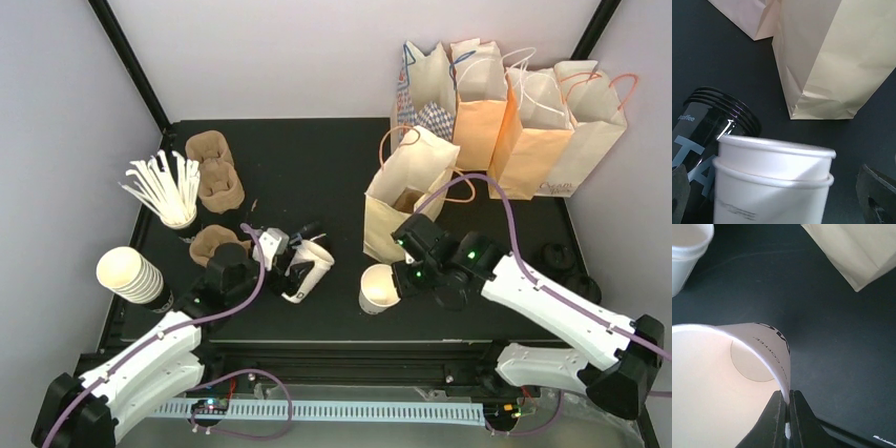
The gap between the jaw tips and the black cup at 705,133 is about 9.5 centimeters.
